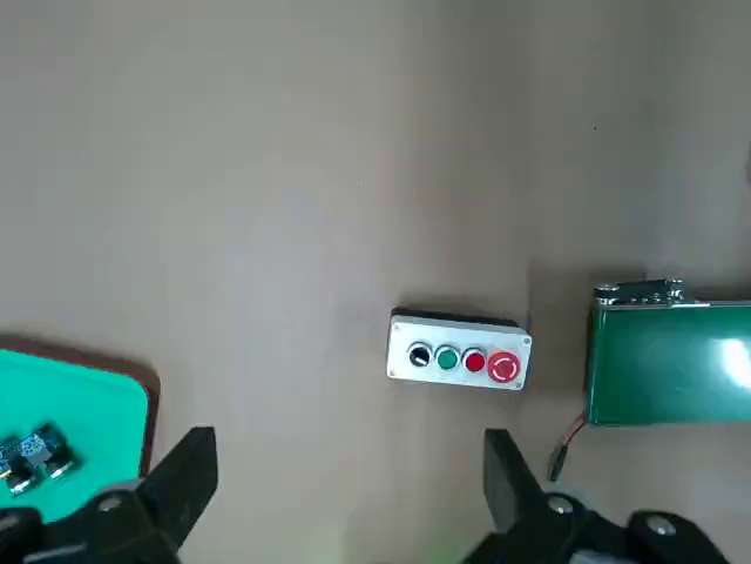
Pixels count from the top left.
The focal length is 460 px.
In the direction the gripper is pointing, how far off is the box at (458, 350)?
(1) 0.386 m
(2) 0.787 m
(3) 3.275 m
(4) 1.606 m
1
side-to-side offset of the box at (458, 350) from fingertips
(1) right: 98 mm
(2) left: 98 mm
1
